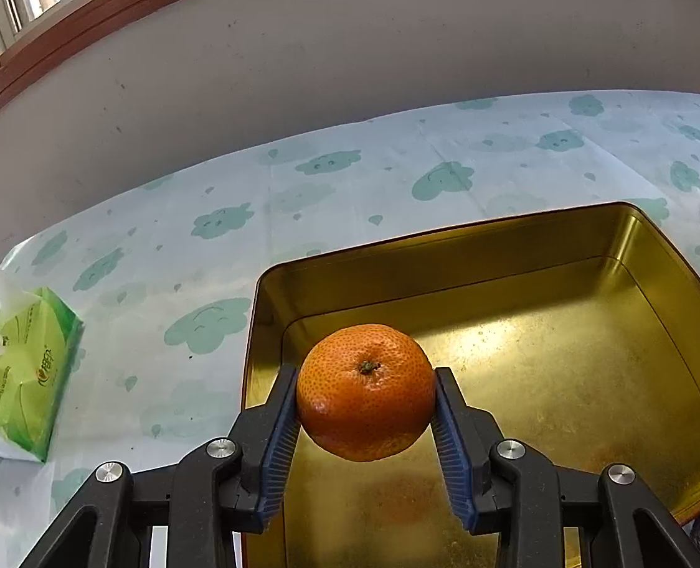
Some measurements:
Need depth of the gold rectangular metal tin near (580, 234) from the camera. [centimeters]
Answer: 20.8
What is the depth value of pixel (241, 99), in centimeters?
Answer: 50.5
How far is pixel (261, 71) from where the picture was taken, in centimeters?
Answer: 47.8
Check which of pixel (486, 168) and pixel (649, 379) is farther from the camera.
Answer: pixel (486, 168)
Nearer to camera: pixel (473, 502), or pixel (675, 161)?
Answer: pixel (473, 502)
